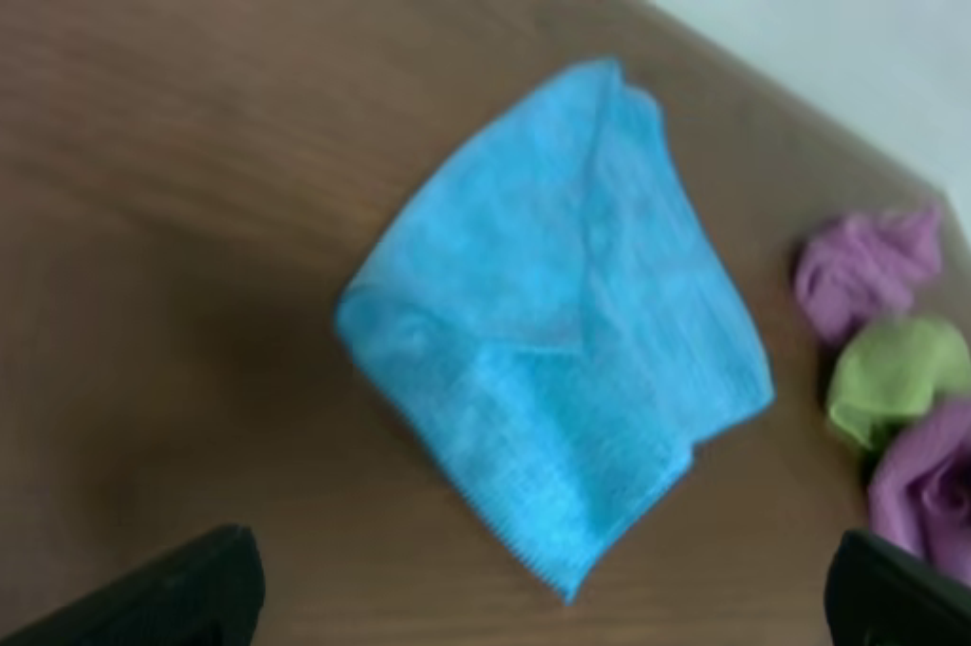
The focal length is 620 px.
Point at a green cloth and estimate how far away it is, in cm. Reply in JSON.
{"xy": [903, 362], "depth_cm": 45.1}
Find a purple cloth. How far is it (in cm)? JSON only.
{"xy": [945, 502], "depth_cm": 47.6}
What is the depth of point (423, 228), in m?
0.286
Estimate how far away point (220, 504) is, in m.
0.211
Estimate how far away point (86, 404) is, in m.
0.199
